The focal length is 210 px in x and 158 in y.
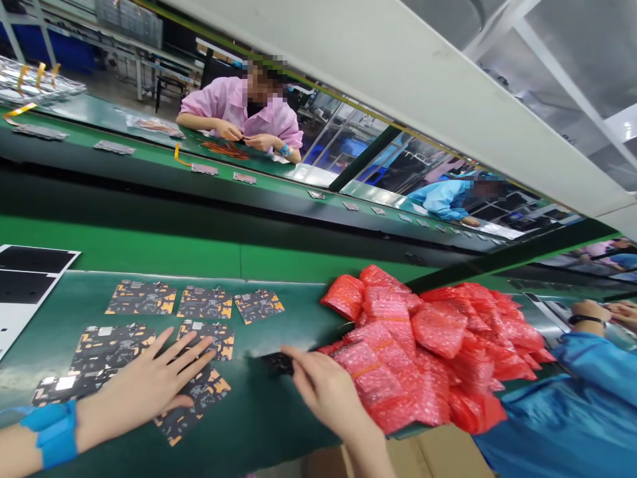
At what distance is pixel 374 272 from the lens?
0.65m

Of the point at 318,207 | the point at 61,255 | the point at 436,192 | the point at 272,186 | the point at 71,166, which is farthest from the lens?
the point at 436,192

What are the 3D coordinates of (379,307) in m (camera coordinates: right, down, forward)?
(0.123, 0.193, 0.485)

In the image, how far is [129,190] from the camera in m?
0.44

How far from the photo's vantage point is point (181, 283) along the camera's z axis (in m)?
0.36

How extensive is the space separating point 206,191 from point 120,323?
0.49 meters

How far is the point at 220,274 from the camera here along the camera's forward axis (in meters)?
0.42

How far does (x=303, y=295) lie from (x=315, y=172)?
2.84m

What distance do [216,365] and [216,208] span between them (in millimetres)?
472

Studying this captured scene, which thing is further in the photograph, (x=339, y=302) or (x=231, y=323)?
(x=339, y=302)

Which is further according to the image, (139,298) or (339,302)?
(339,302)

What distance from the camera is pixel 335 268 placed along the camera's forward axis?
67.2cm

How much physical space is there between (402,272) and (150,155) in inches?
38.87

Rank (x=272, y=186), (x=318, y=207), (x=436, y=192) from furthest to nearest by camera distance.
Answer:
(x=436, y=192), (x=318, y=207), (x=272, y=186)

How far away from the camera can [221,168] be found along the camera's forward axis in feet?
2.46

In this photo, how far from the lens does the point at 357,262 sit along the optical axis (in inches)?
29.90

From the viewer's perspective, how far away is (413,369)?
0.42 m

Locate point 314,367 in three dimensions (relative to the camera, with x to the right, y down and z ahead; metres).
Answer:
(-0.006, 0.222, 0.278)

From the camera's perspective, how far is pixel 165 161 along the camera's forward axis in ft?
1.97

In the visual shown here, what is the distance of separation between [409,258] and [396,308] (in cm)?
52.9

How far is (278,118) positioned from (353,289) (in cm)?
105.3

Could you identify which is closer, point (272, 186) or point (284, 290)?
point (284, 290)

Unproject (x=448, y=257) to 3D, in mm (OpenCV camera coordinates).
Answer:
(614, 120, 1196)
